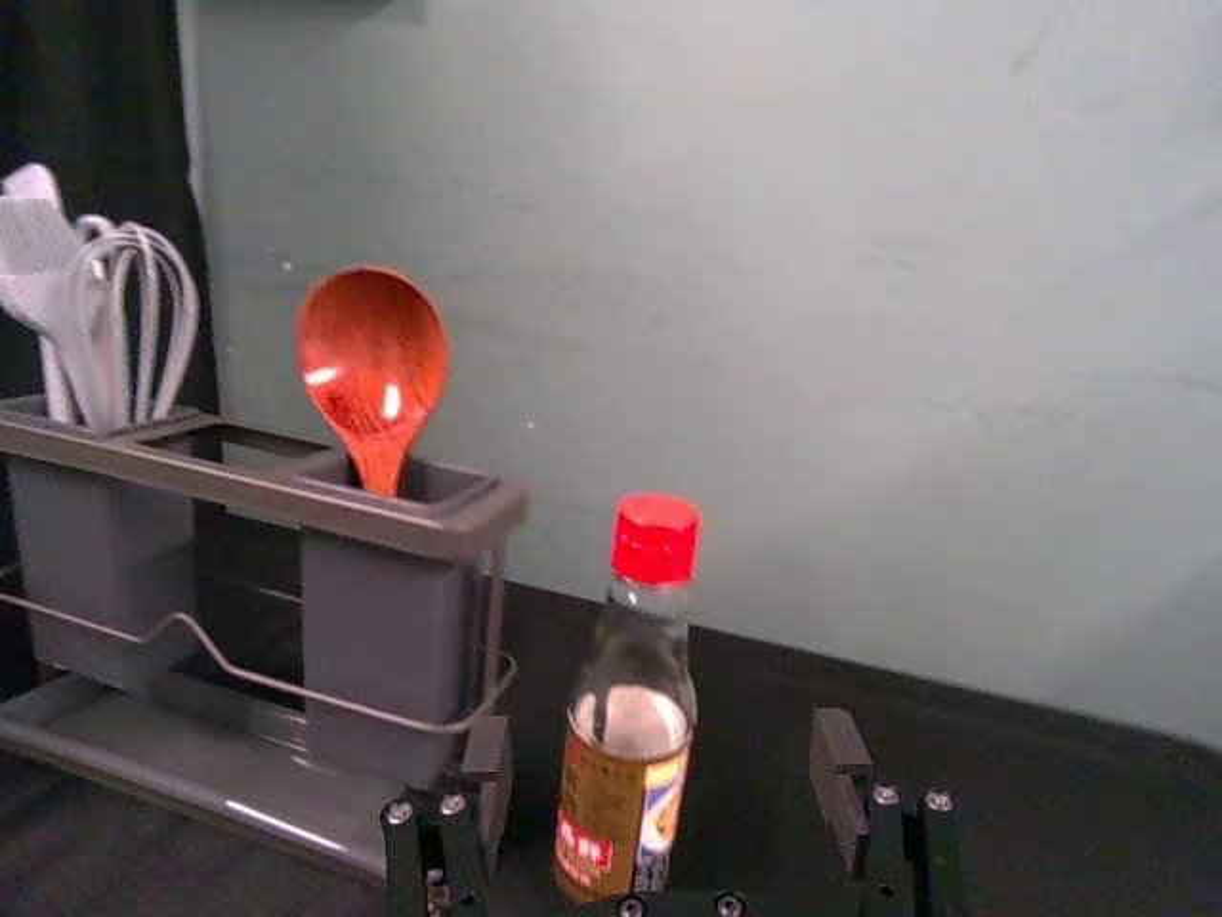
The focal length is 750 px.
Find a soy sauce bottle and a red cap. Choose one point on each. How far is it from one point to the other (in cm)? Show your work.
Soy sauce bottle: pixel (634, 698), depth ≈ 26.7 cm
Red cap: pixel (659, 524), depth ≈ 24.9 cm
Difference across the image ≈ 6.4 cm
Depth difference = 26.7 − 24.9 = 1.8 cm
Total distance = √(difference across the image² + depth difference²) = √(6.4² + 1.8²) = 6.6 cm
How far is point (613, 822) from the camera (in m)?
0.274
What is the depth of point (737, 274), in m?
0.774
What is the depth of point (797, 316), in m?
0.770
